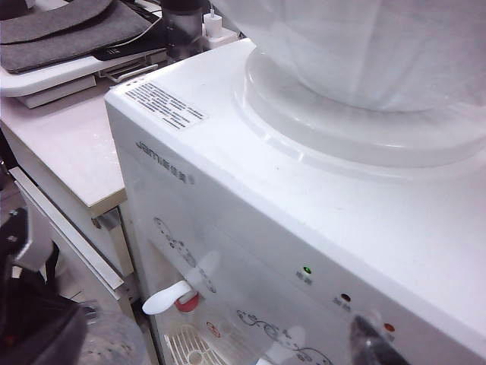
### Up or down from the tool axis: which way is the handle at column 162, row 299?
In the tool frame, the vertical direction toward the handle at column 162, row 299 is down.

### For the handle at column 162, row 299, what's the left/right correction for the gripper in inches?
Compared with the fingertips, the handle at column 162, row 299 sits off to the side by 2.8 in to the left.

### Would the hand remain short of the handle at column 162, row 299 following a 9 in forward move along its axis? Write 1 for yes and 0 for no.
0

